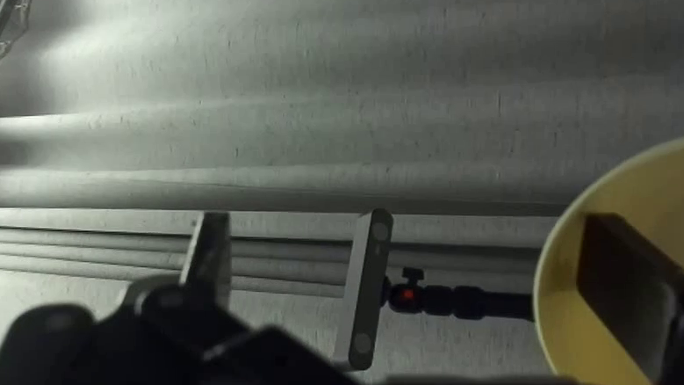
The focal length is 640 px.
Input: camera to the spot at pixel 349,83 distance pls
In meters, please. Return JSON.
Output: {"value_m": 1.256}
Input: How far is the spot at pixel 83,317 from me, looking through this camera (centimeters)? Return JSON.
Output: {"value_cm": 10.7}
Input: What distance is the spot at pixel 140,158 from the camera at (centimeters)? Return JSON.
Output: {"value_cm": 131.5}
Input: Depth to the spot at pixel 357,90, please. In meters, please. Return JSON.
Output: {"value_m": 1.229}
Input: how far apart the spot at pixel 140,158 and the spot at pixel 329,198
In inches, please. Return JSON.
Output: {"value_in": 17.6}
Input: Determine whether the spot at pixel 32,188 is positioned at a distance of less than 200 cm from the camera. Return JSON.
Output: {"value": true}
